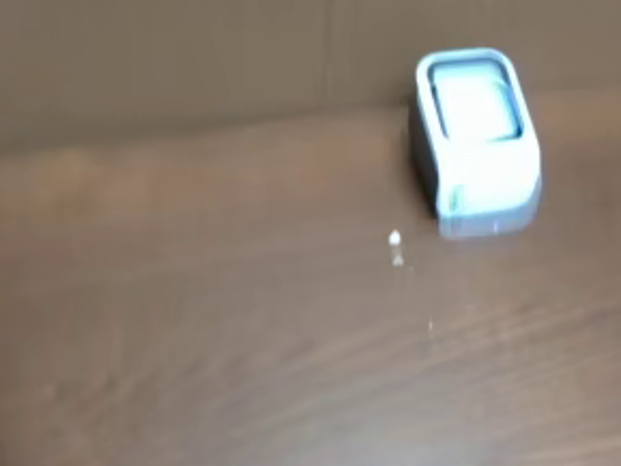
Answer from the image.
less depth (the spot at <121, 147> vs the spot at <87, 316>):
spot at <87, 316>
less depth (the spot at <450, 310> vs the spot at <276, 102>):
spot at <450, 310>
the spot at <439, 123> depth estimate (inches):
23.2
